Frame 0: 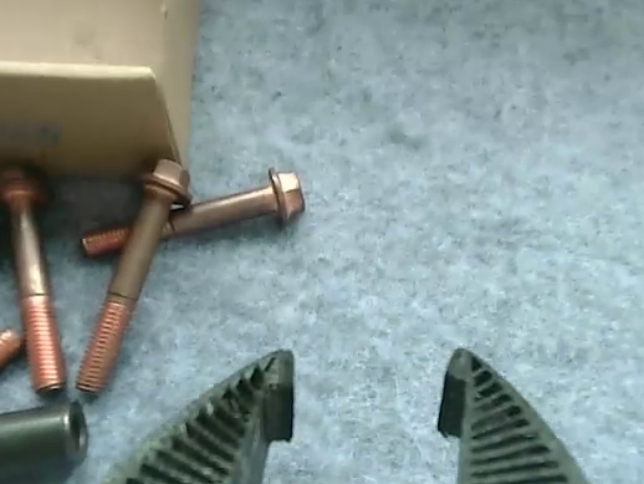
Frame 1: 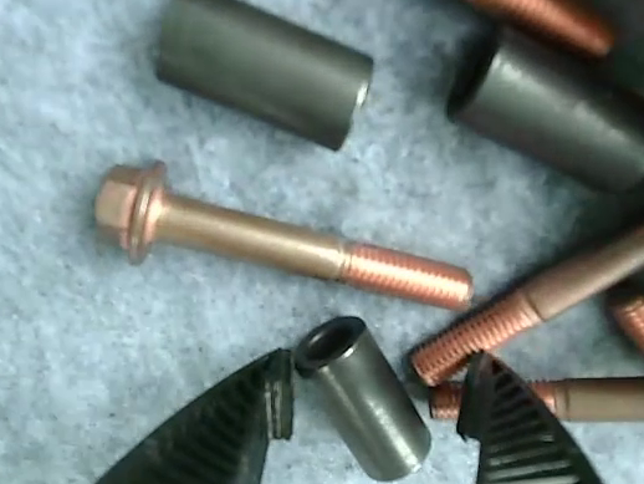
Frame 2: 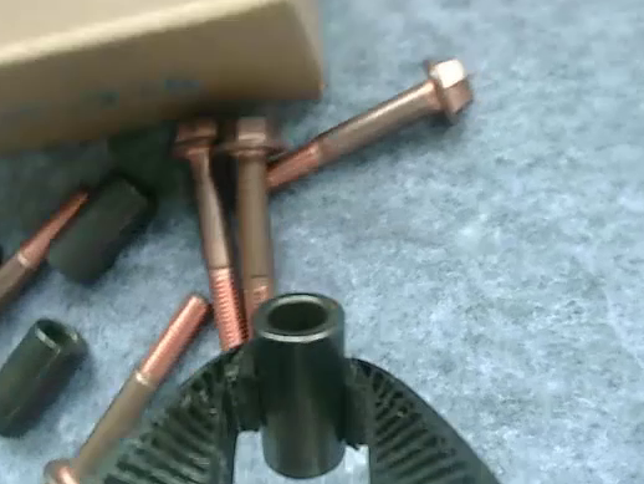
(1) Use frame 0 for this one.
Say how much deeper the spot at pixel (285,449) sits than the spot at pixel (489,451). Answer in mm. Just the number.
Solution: 77
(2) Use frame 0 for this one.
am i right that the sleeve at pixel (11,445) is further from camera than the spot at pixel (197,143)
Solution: no
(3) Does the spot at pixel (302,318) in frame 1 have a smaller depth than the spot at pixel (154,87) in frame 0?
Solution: yes
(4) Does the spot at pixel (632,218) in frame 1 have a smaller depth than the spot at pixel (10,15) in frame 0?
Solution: yes
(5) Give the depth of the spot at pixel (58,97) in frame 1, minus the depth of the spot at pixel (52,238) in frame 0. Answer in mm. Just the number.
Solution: -86
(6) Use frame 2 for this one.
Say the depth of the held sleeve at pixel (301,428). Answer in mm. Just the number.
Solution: 111
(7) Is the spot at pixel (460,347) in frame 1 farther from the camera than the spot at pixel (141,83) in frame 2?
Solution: no
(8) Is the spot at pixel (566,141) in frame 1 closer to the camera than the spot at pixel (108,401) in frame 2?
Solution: yes
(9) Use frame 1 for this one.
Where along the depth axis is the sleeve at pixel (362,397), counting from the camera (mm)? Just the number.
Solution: 112
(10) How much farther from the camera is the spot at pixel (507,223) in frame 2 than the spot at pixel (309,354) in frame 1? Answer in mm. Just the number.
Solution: 48
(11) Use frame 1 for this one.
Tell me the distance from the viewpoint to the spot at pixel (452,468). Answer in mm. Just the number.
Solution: 135
